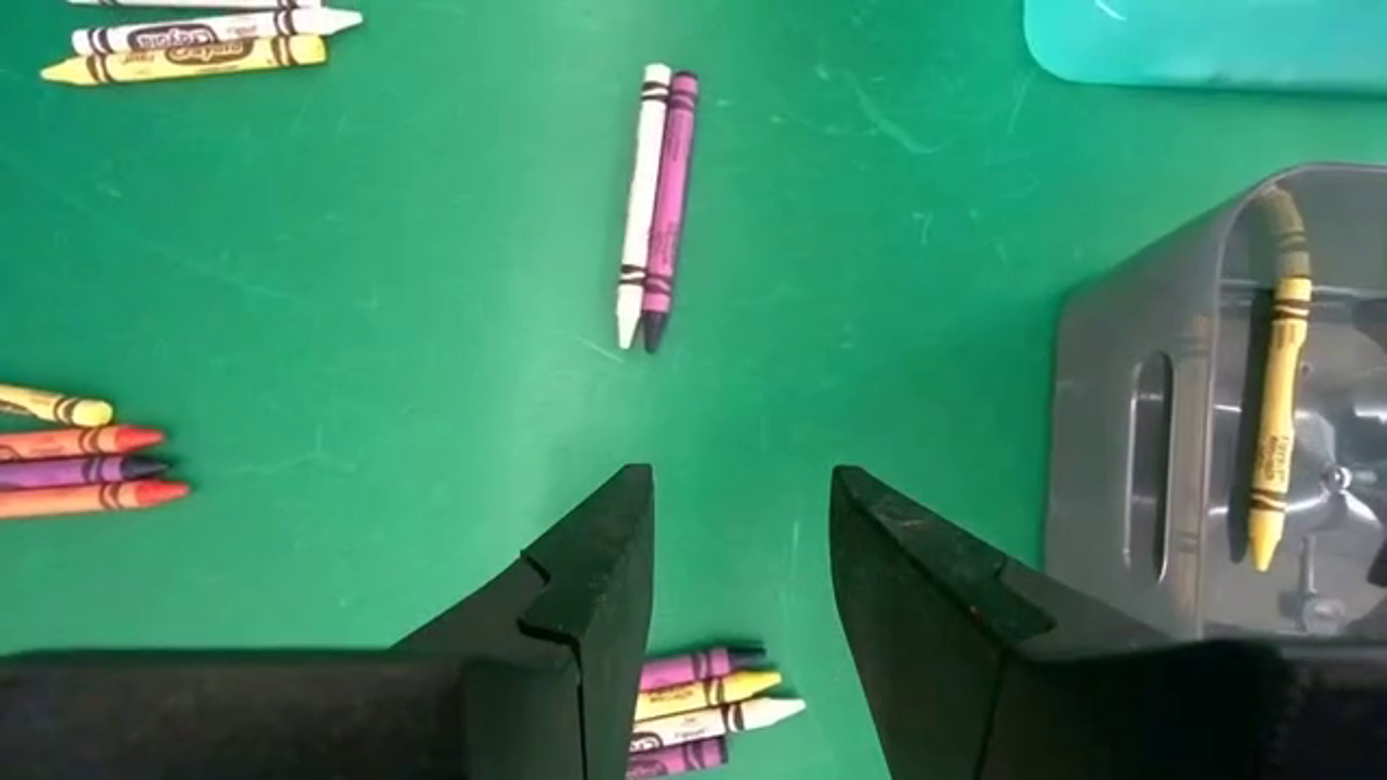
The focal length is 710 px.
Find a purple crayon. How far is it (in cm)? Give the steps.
Position in the image: (672, 196)
Endpoints: (650, 349), (687, 72)
Apparent span = √((687 - 650)² + (349 - 72)²) = 279 px
Real span ≈ 9.1 cm
Distance from the camera = focal length · real span / apparent span = 710 · 9.1 / 279 = 23.2 cm
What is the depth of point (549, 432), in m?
0.230
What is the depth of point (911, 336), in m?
0.232
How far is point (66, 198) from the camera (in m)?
0.234
